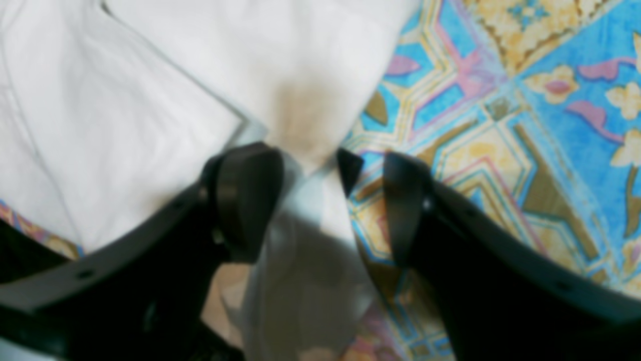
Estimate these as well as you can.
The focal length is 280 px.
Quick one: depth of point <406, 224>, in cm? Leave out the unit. 8.8
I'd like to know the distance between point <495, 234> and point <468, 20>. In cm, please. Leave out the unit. 8.0
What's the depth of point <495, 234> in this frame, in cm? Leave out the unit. 6.6
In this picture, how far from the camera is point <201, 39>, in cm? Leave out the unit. 11.8
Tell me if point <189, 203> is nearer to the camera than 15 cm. yes
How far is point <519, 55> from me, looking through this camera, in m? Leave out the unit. 0.098
